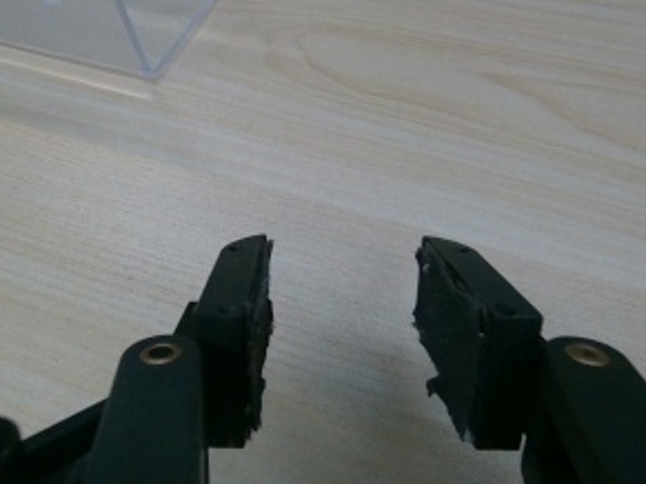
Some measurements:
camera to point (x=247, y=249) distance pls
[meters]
Looks like 0.092m.

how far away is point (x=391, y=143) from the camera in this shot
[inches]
6.6in, roughly.

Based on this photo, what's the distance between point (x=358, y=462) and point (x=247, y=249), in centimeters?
It's about 6.4cm.

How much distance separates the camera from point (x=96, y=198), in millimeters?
Looks like 158mm.

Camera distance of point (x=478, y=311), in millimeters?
Its depth is about 74mm.

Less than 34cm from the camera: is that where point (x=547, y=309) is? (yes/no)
Yes.

